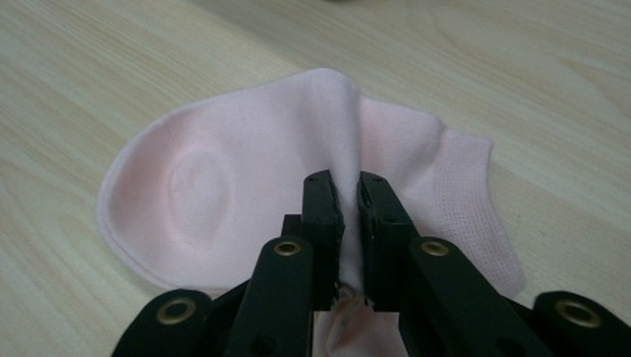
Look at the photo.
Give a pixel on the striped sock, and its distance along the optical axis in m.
I'd need a view that shows the striped sock, and this one doesn't.

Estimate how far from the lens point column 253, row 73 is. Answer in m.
~0.163 m

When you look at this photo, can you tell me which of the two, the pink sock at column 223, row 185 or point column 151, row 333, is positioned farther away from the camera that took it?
The pink sock at column 223, row 185

